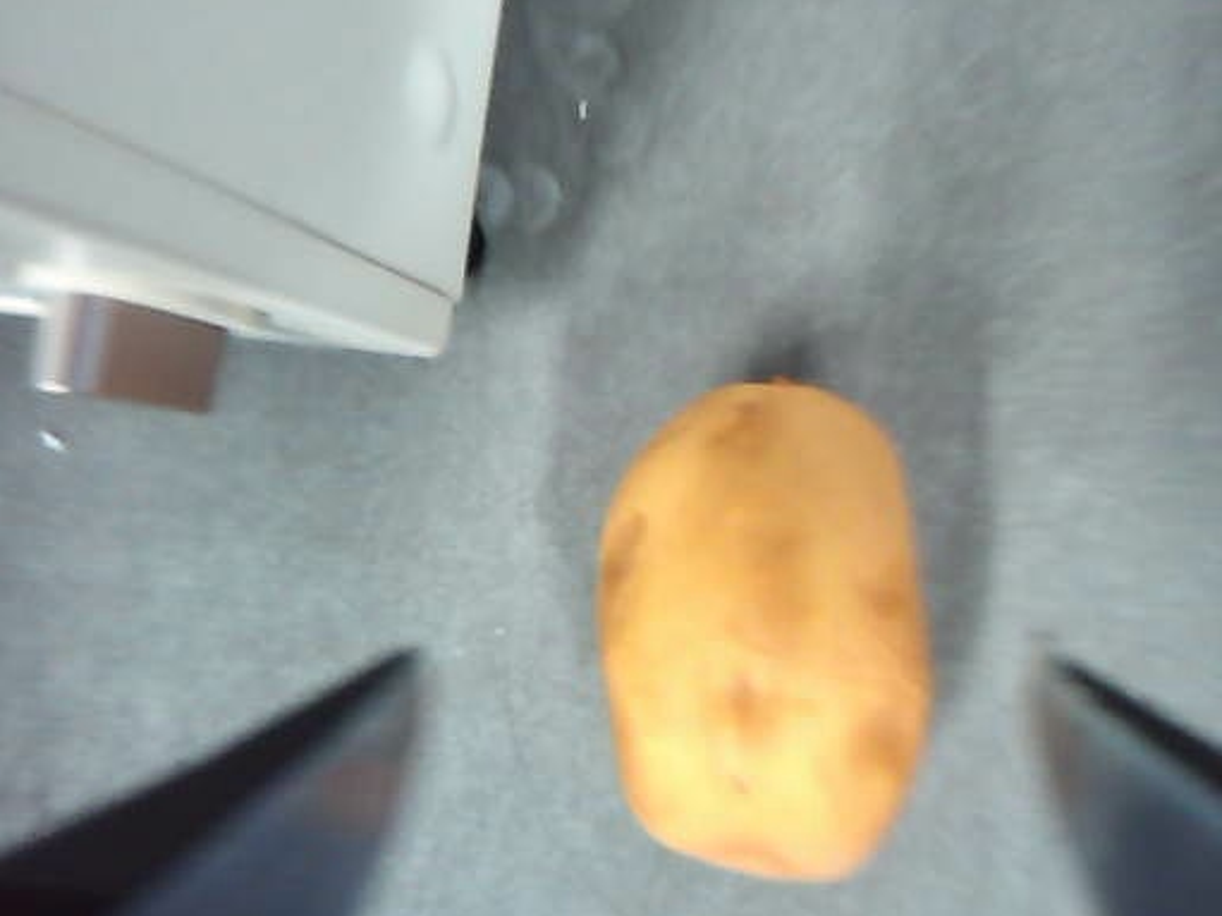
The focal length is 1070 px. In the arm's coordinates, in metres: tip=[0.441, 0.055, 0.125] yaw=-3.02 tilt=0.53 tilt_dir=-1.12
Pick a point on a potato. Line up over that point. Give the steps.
Potato: at (759, 587)
Where the gripper would land: (796, 655)
Gap right in the picture ≈ -0.007 m
Gap up in the picture ≈ 0.011 m
Picture right, in the arm's axes = (cos(yaw), sin(yaw)) = (cos(-3.02), sin(-3.02)) = (-0.993, -0.121)
Picture up, in the arm's axes = (-sin(yaw), cos(yaw)) = (0.121, -0.993)
Move = gap right × picture right + gap up × picture up = -0.007 × (-0.993, -0.121) + 0.011 × (0.121, -0.993) = (0.008, -0.010) m
New position = tip + move = (0.441, 0.055) + (0.008, -0.010) = (0.449, 0.045) m
Distance to move = √(0.008² + (-0.010)²) = 0.013 m
Lined up to begin with (within 0.02 m)? 0.013 < 0.02, so yes
